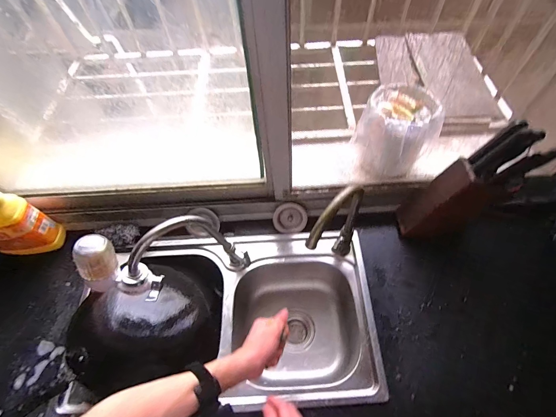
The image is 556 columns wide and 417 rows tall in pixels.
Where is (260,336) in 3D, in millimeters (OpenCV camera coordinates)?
(-30, 226, 501)

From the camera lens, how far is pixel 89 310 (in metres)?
0.597

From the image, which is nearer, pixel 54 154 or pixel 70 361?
pixel 70 361

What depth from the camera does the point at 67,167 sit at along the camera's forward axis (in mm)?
1066

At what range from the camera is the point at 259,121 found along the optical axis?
53.7 cm

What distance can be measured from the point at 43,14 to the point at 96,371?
111.0 cm

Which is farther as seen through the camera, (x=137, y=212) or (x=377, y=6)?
(x=377, y=6)

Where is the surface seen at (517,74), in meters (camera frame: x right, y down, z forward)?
(0.699, -0.389, 0.828)

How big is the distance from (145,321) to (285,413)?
0.338 meters

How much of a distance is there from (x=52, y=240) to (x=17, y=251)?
2.87 inches

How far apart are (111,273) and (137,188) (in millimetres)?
258

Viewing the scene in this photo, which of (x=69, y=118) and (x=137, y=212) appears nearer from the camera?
(x=137, y=212)

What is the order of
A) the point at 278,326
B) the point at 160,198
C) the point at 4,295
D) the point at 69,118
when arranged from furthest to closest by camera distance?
1. the point at 69,118
2. the point at 4,295
3. the point at 160,198
4. the point at 278,326

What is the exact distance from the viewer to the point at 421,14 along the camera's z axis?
1043 millimetres

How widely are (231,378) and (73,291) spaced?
47.9 cm

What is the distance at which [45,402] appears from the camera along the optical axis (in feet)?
1.830

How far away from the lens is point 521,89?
0.814 metres

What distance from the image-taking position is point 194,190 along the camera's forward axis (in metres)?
0.708

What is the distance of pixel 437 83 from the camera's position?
95.9 cm

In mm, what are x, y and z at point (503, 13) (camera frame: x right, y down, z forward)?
(693, -596, 879)

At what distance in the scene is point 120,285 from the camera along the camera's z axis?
524mm

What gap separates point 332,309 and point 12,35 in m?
1.204

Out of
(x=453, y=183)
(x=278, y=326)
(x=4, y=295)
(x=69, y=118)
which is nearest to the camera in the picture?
(x=278, y=326)
